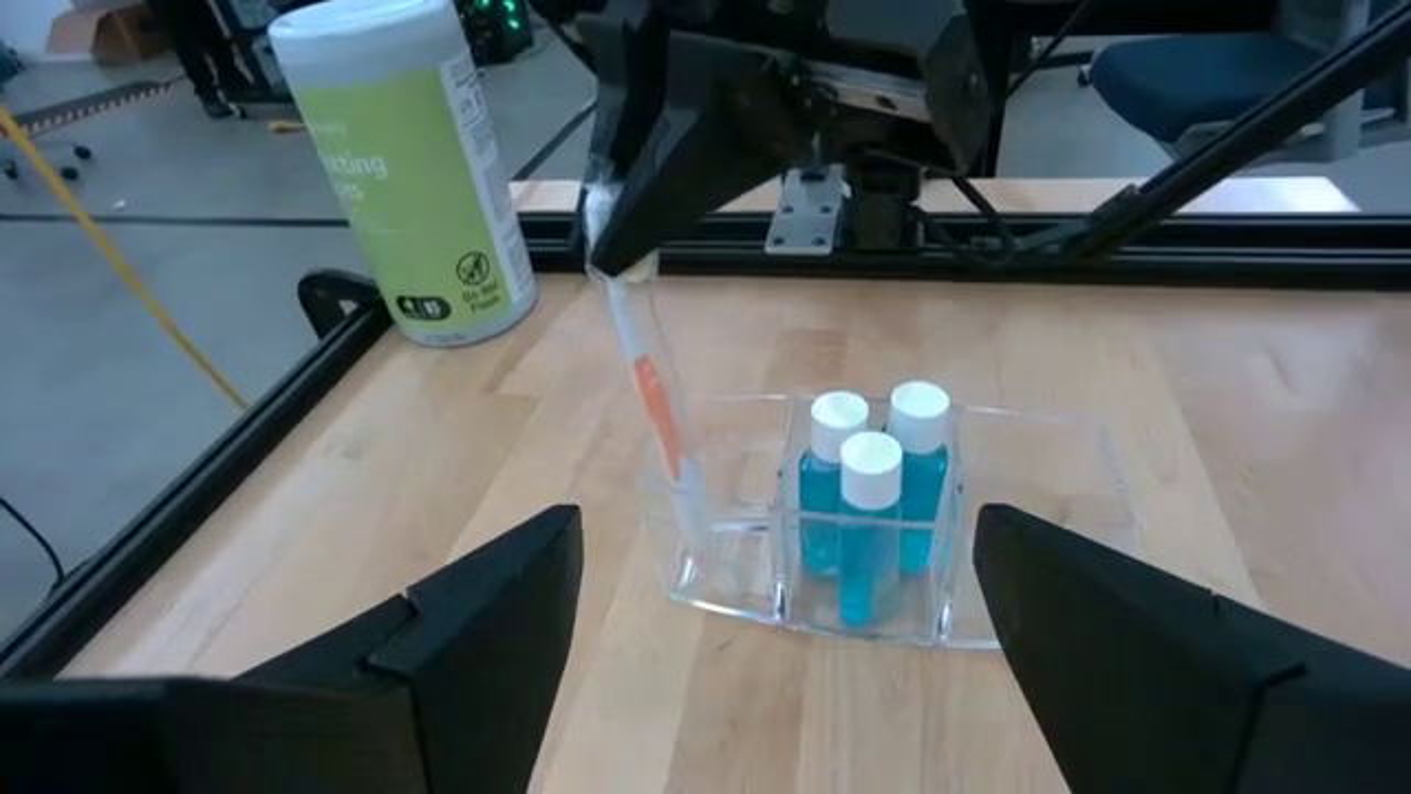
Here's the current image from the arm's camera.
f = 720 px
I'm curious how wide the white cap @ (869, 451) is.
Around 2.0 centimeters across.
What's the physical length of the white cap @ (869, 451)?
My estimate is 2.8 centimeters.
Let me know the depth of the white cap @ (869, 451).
Roughly 25.7 centimeters from the viewpoint.
